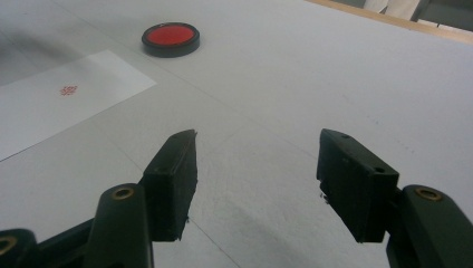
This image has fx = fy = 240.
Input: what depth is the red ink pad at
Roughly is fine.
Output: 28 centimeters.
